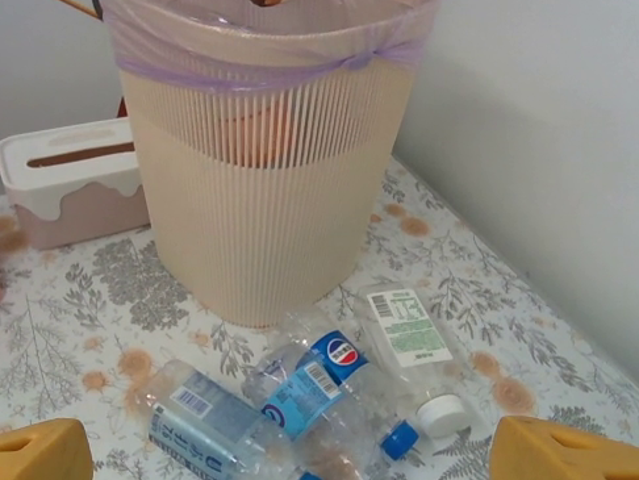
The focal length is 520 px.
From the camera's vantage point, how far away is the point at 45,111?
685 millimetres

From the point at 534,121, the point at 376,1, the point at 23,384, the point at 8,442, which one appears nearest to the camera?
the point at 8,442

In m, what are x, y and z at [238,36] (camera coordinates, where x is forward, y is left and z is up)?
(0.332, 0.052, 0.130)

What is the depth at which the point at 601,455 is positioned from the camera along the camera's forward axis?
7.6 cm

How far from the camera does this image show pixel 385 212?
720mm

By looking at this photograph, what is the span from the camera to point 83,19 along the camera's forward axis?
2.098ft

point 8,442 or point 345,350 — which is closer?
point 8,442

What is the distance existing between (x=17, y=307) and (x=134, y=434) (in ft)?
0.662

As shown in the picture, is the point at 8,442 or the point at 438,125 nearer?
the point at 8,442

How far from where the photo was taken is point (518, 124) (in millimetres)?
676

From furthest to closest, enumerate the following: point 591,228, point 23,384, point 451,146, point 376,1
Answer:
point 451,146
point 591,228
point 376,1
point 23,384

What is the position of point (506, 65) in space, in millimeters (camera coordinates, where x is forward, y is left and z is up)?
(677, -237, 222)

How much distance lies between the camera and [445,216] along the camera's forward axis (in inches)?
28.62

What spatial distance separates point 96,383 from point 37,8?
459 mm

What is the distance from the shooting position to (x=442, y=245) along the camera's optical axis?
676 mm

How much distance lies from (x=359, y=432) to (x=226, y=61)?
309 millimetres

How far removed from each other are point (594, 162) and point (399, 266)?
0.243 metres

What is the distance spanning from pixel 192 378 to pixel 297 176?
0.611 ft

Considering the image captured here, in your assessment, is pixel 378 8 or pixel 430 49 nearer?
pixel 378 8

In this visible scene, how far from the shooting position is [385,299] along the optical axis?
0.527 m

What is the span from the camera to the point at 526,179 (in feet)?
2.232

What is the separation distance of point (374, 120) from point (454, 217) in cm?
32.5

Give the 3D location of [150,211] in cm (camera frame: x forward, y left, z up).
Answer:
(53.7, 17.8, 3.0)
